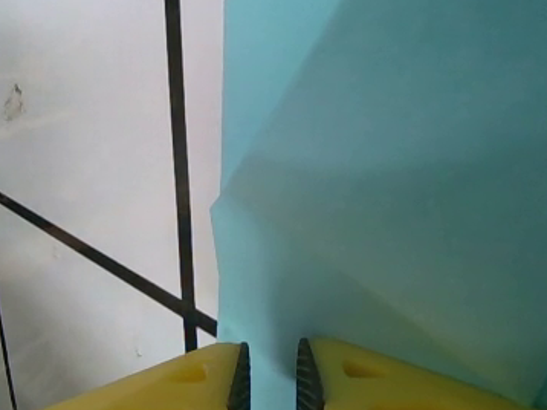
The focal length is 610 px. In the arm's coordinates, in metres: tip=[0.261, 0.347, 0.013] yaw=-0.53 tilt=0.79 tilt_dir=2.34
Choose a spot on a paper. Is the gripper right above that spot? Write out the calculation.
Paper: at (463, 83)
Spot straight below the gripper: (297, 358)
Offset right in the picture ≈ 0.026 m
Offset up in the picture ≈ 0.047 m
Picture right, in the arm's axes = (cos(yaw), sin(yaw)) = (cos(-0.53), sin(-0.53)) = (0.863, -0.506)
Picture up, in the arm's axes = (-sin(yaw), cos(yaw)) = (0.506, 0.863)
Move = offset right · picture right + offset up · picture up = 0.026 · (0.863, -0.506) + 0.047 · (0.506, 0.863) = (0.046, 0.027) m
Target = tip + move = (0.261, 0.347) + (0.046, 0.027) = (0.307, 0.374) m
Distance to move = √(0.046² + 0.027²) = 0.053 m
Lined up (within 0.02 m)? 0.053 ≥ 0.02, so no
